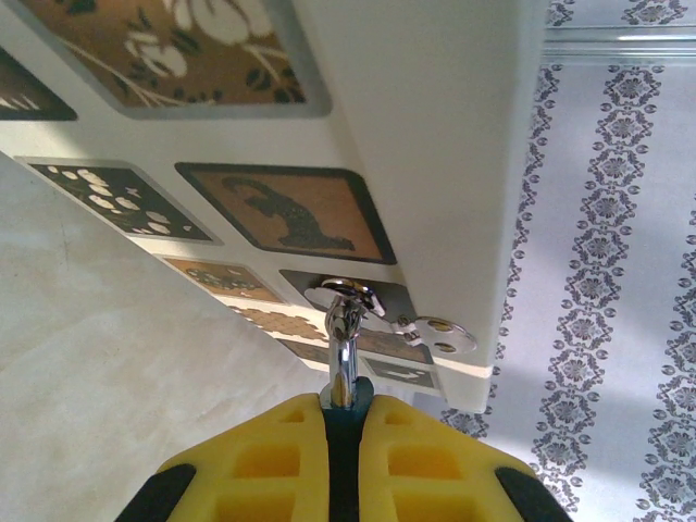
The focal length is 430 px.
### depth from camera for the spot at pixel [564, 110]
Options: 5.7 inches | 12.0 inches | 25.5 inches | 2.7 inches
25.5 inches

### Order the spot at pixel [632, 147] and the spot at pixel [216, 235] by distance to the camera: which is closest?
Options: the spot at pixel [216, 235] | the spot at pixel [632, 147]
the spot at pixel [216, 235]

### Let me check the distance from the spot at pixel [372, 296] to the spot at pixel [216, 235].
Options: 6.9 inches | 2.3 inches | 1.3 inches | 4.0 inches
1.3 inches

### Of the spot at pixel [339, 376] and the spot at pixel [278, 362], which is a longer way from the camera?
Options: the spot at pixel [278, 362] | the spot at pixel [339, 376]
the spot at pixel [278, 362]

### what depth is the spot at pixel [693, 117] at
Options: 65.7 inches | 23.1 inches | 110.7 inches | 39.0 inches
23.1 inches

